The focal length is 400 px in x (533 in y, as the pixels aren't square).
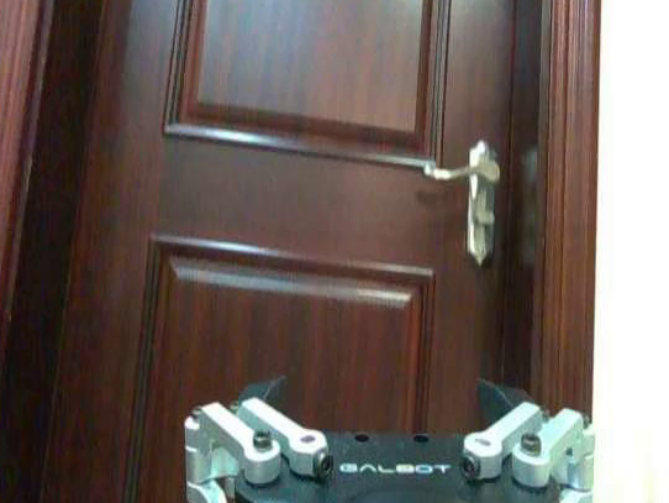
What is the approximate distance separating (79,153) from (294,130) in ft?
1.076

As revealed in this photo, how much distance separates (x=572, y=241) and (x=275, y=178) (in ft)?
1.458

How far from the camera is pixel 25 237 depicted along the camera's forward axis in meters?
0.561

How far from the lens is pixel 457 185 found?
651 mm

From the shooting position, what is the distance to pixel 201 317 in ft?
2.107

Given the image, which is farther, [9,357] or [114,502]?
[114,502]

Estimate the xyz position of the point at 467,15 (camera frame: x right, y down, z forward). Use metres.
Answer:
(0.229, -0.306, 0.681)

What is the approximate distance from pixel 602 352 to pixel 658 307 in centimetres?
9.9

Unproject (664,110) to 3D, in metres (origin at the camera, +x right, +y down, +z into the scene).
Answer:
(0.490, -0.157, 0.561)

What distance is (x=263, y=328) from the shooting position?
2.097ft

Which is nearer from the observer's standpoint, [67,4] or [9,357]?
[9,357]

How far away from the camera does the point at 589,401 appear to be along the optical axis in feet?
1.622

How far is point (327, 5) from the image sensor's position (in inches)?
27.09

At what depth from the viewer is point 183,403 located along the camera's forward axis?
0.630 m

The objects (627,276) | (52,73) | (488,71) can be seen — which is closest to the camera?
(627,276)

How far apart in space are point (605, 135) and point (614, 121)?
0.070 feet

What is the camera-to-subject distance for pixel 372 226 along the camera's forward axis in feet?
2.129

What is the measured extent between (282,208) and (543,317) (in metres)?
0.406

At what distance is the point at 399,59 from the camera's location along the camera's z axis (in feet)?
2.219

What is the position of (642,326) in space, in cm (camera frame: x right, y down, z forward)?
(43.5, 8.0, 53.6)

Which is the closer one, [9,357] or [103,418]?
[9,357]

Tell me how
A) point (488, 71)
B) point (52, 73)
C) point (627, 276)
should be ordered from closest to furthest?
point (627, 276), point (52, 73), point (488, 71)

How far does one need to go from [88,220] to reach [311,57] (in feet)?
1.328
